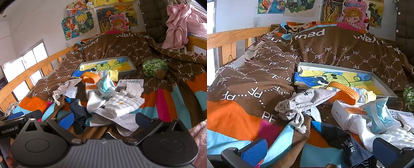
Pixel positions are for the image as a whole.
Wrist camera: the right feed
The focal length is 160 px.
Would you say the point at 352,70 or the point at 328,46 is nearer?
the point at 352,70

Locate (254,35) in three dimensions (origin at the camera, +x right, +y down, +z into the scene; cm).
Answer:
(-33.1, -29.0, 89.0)

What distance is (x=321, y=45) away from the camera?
84.5cm

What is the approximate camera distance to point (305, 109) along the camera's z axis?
333 millimetres

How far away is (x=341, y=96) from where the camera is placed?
0.417 metres

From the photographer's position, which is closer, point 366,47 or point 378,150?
point 378,150

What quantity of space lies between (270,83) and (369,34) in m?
0.815

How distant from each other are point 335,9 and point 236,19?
0.904 metres

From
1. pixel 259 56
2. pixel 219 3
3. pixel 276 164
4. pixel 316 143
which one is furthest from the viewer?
pixel 219 3

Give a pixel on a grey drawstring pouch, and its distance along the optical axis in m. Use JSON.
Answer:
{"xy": [305, 102], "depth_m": 0.348}

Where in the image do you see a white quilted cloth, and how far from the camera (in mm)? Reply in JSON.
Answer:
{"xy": [401, 137], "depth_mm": 301}

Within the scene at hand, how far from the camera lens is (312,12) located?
4.234ft

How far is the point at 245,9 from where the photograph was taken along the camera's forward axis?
1.307 metres

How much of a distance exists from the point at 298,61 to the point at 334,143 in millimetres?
524

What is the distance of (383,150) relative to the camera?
0.108 m

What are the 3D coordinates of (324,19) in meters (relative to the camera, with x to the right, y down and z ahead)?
(0.107, -0.549, 1.304)

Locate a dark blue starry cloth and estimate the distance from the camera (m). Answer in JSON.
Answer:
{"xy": [340, 139], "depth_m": 0.287}

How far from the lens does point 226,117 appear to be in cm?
26.6

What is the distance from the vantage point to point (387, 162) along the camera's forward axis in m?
0.099

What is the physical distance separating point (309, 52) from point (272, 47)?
188 millimetres
